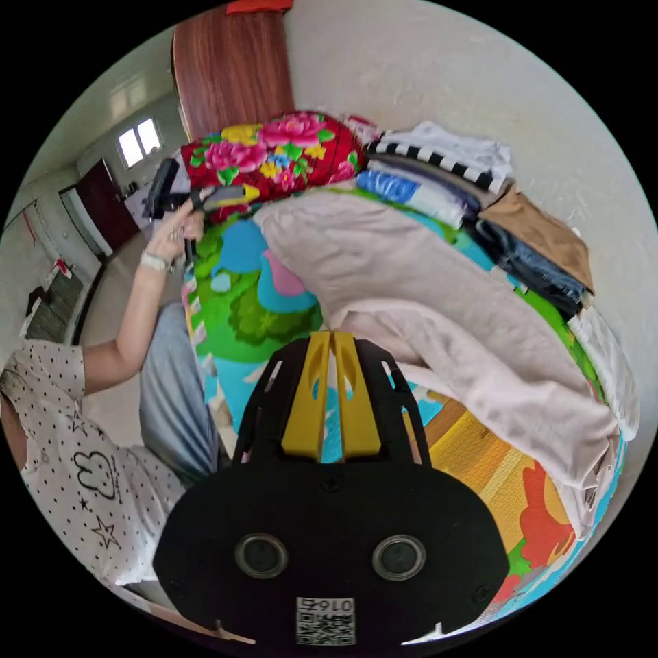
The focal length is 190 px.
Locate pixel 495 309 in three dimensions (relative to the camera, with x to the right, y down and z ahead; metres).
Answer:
(0.321, -0.049, 0.300)

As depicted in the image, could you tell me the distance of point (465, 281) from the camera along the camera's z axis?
34.0 cm

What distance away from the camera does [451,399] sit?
0.229 metres

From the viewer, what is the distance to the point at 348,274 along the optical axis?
35.5cm

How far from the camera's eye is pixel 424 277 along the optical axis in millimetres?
350

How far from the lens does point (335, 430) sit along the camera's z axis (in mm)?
222

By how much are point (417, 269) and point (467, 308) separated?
0.126 meters

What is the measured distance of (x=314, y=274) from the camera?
1.198 ft

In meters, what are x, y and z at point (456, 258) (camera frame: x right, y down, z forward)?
(0.283, -0.174, 0.371)

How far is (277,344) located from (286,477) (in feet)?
0.869

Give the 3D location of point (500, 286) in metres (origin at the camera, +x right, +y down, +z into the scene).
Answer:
(0.378, -0.107, 0.330)

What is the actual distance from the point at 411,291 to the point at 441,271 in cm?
10.1

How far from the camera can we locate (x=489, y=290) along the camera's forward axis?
324 millimetres

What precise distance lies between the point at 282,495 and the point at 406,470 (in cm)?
3.6

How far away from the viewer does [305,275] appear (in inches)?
14.36

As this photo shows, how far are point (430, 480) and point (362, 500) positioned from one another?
21 mm

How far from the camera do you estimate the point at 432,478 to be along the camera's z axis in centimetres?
4.4

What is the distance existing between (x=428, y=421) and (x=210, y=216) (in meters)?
0.785
